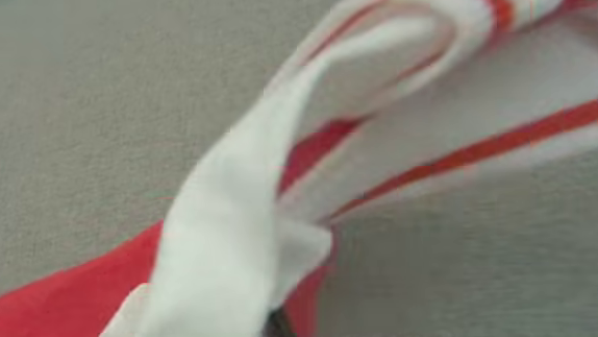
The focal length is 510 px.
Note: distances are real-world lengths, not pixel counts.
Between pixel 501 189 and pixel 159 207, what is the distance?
0.501 ft

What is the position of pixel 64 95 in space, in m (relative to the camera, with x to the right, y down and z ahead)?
(-0.151, -0.049, 0.319)

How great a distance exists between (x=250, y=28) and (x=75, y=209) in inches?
5.66

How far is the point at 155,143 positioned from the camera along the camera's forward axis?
0.276 meters

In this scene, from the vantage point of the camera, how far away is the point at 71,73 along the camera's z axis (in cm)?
32.9

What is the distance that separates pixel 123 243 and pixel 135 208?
0.020 meters

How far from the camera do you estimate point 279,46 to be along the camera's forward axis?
29.5 cm

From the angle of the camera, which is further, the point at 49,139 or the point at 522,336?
the point at 49,139

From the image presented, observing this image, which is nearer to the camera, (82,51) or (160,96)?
(160,96)

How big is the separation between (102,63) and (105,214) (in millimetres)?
118

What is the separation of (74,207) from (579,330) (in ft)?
0.769

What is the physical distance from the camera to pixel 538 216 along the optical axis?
0.713ft

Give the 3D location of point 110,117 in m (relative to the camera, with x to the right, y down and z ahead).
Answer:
(-0.111, -0.031, 0.296)

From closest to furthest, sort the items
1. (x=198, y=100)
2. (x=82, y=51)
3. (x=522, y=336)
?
(x=522, y=336)
(x=198, y=100)
(x=82, y=51)

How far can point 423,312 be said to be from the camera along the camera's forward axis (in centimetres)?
20.5

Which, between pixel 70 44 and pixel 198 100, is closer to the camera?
pixel 198 100

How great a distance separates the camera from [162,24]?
0.333 metres

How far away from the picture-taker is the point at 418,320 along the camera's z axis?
0.204 metres

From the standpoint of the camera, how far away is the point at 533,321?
198mm

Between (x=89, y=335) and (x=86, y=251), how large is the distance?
0.056 metres

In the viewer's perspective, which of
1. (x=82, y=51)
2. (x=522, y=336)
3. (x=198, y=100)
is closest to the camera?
(x=522, y=336)

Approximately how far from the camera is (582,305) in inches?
7.78

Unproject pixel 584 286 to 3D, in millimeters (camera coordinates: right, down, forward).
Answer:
(101, 43, 201)
